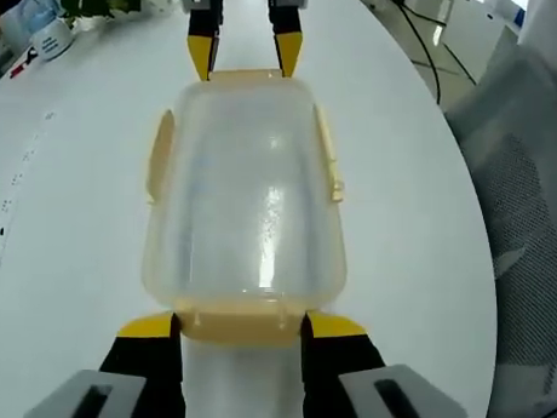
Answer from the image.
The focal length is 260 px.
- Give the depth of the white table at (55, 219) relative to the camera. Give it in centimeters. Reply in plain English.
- It's about 19.8 cm away.
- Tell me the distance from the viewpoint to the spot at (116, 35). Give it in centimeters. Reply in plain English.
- I'd say 38.1 cm.
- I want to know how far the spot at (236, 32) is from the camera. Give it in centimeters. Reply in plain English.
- Roughly 35.6 cm from the viewpoint.
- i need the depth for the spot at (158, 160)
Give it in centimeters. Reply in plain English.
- That's 13.9 cm.
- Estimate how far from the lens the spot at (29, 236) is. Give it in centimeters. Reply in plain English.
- 18.6 cm.
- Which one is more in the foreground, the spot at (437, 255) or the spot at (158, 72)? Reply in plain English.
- I'd say the spot at (437, 255).
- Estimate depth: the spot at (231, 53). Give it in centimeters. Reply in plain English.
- The depth is 32.3 cm.
